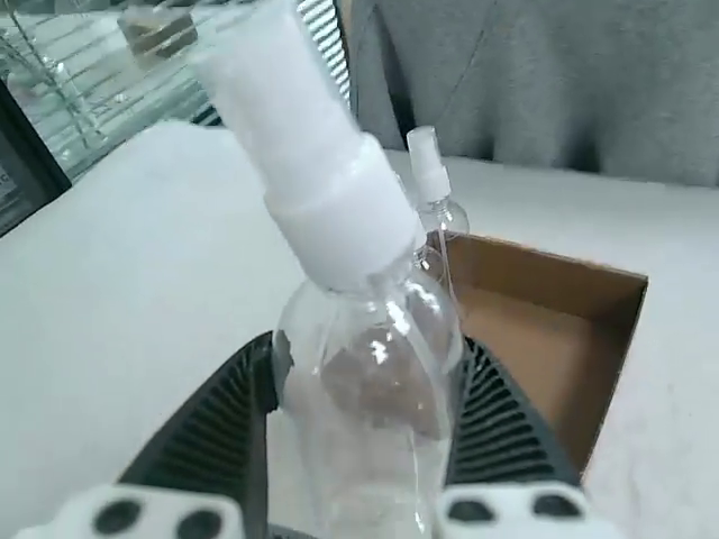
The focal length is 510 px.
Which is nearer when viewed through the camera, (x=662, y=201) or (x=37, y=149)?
(x=662, y=201)

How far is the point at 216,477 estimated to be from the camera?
0.09 meters

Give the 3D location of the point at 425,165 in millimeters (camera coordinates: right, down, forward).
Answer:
(37, -69, 333)

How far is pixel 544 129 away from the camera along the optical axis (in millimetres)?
535

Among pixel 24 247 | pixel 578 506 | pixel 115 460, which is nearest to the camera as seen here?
pixel 578 506

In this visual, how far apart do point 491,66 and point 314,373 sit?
1.598 ft

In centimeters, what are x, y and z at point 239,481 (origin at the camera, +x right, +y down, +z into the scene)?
(-2.2, 3.6, 8.6)

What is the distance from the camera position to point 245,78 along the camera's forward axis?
0.08 m

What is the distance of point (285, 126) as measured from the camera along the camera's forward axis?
8.5 cm

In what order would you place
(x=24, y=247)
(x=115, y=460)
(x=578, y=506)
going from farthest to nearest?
(x=24, y=247) > (x=115, y=460) > (x=578, y=506)

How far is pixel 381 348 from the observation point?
0.356 ft

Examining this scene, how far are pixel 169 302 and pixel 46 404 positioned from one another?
12.9 centimetres

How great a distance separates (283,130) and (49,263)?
0.59 meters

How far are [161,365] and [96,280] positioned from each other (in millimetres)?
165

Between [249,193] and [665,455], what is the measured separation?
0.48 metres

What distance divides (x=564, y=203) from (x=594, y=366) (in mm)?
198

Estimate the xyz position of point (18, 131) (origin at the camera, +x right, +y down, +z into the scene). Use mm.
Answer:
(-483, -190, 697)

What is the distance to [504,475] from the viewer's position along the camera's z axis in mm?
84

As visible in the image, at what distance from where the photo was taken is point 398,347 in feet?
0.36

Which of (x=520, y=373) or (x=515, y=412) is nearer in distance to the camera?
(x=515, y=412)

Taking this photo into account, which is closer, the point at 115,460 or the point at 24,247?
the point at 115,460

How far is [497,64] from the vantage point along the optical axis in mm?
512

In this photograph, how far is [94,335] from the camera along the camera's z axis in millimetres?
472
